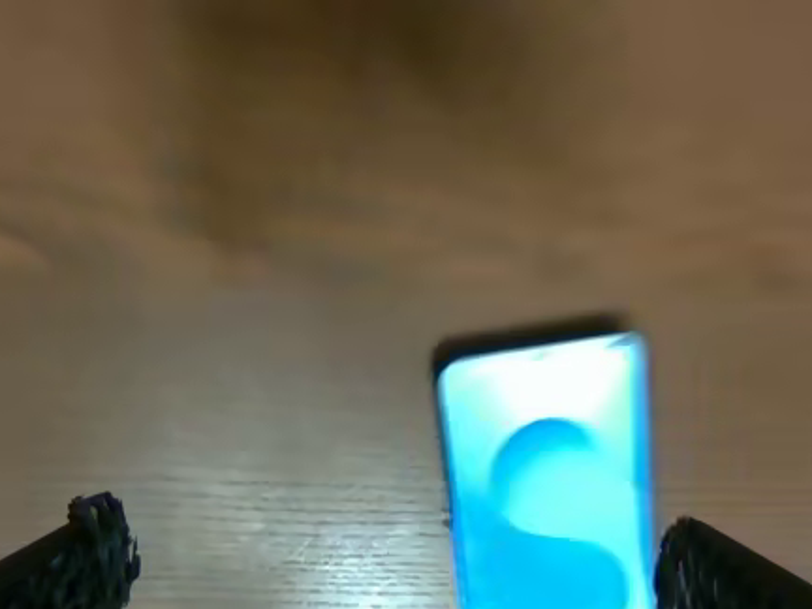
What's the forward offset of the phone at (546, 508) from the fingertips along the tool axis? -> About 105 mm
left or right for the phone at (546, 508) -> Right
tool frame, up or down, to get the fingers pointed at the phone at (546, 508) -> Down
